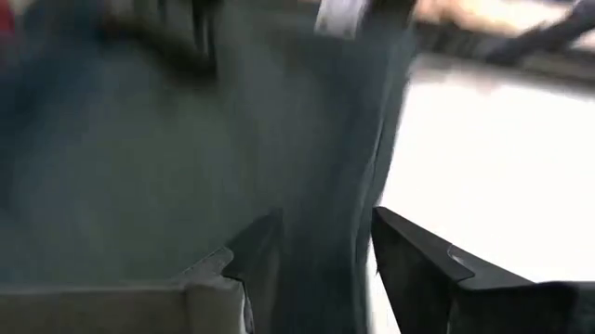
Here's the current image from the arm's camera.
Q: Say which is nearer to the lens: the surface at 403,214 or the surface at 421,235.
A: surface at 421,235
Q: distance camera the surface at 500,77
[inches] Round it. Number only.
A: 14
Q: Which is closer: the surface at 408,236, the surface at 441,213?
A: surface at 408,236
